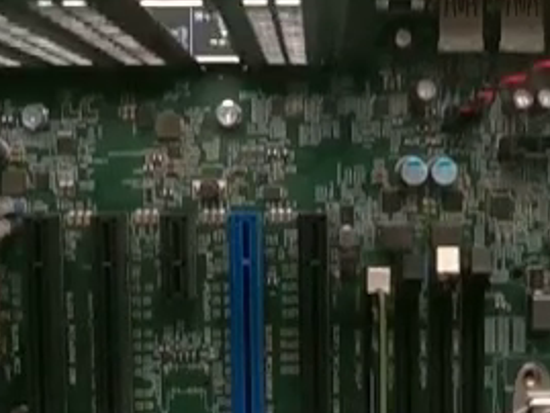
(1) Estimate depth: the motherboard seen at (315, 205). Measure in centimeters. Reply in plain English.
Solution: The image puts the motherboard seen at (315, 205) at a depth of 24.7 centimetres.
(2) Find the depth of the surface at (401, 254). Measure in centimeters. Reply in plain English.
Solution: The surface at (401, 254) has a depth from the camera of 24.3 centimetres.
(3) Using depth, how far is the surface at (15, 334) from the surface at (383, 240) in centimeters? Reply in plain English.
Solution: The distance of the surface at (15, 334) from the surface at (383, 240) is about 11.6 centimetres.
